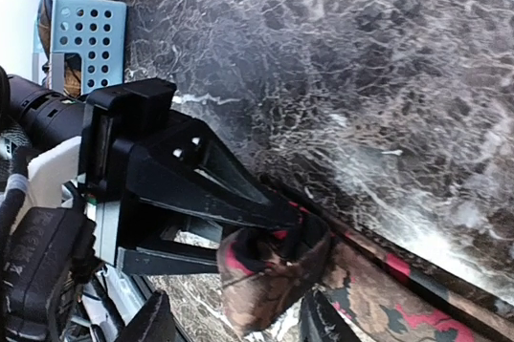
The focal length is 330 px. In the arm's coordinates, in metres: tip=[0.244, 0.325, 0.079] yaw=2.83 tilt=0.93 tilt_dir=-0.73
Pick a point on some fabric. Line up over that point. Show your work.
Fabric: pixel (442, 331)
Where the gripper would land: (325, 260)
Error right in the image ~ 0.052 m
Error up in the image ~ -0.021 m
Image right, in the arm's axes = (cos(yaw), sin(yaw)) = (cos(2.83), sin(2.83)) = (-0.952, 0.307)
Image up, in the arm's axes = (-sin(yaw), cos(yaw)) = (-0.307, -0.952)
Move = error right * image right + error up * image up = 0.052 * (-0.952, 0.307) + (-0.021) * (-0.307, -0.952) = (-0.043, 0.036) m
Target = tip + move = (0.244, 0.325) + (-0.043, 0.036) = (0.201, 0.361) m
Length of the move = sqrt((-0.043)**2 + 0.036**2) = 0.056 m
Lined up to begin with (within 0.02 m)? 0.056 >= 0.02, so no
